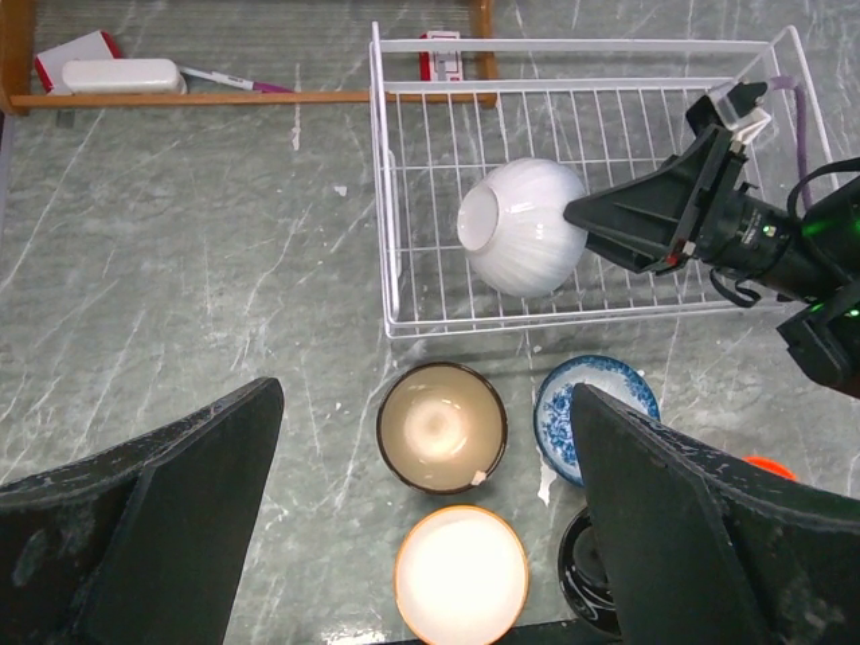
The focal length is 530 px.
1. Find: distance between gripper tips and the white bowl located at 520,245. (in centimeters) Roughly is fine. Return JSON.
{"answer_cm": 28}
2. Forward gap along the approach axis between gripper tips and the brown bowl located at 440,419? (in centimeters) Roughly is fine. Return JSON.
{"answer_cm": 17}
